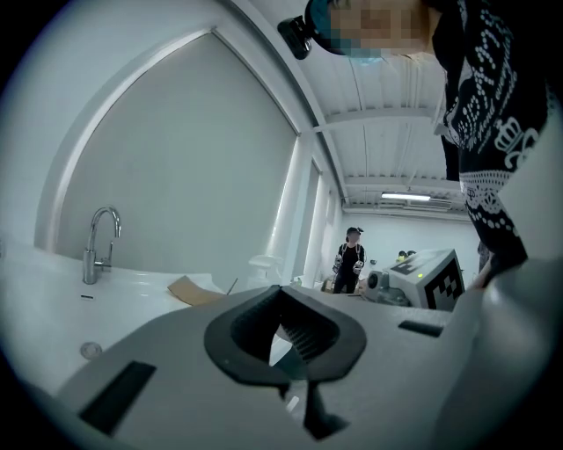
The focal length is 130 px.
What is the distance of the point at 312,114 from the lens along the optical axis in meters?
1.611

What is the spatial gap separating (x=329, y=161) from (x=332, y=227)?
5.280 feet

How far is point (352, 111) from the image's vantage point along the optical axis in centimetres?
142.1

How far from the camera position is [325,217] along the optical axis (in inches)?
104.05

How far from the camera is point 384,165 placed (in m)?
2.325

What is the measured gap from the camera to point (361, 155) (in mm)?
2275

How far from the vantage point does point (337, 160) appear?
92.23 inches

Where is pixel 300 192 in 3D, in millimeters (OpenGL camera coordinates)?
(218, 358, -1530)

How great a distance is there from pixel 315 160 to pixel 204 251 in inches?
90.70

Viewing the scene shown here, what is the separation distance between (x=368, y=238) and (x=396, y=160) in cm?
250.0

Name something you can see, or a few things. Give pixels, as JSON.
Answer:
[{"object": "strip light", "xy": [405, 196]}]

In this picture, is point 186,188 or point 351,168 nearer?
point 186,188

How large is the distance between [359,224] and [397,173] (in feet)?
6.547

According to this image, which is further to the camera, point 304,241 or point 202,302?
point 304,241

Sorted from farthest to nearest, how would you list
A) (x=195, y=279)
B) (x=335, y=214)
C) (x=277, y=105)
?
(x=335, y=214) > (x=277, y=105) > (x=195, y=279)

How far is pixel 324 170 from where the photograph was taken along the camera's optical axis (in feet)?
8.364

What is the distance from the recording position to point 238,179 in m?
0.977

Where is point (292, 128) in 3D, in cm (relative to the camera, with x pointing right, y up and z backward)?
(14.5, 129.6, -158.6)
